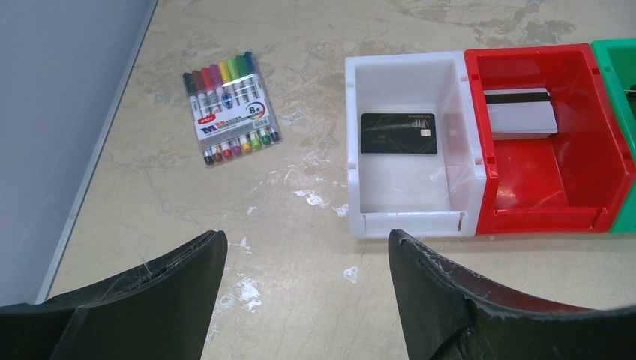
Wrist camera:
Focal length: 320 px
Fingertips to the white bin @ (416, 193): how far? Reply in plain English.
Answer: Distance is 23.8 centimetres.
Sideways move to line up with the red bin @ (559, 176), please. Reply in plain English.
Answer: Roughly 26.5 centimetres to the right for the red bin @ (559, 176).
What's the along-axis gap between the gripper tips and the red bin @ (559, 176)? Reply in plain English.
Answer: 15.7 centimetres.
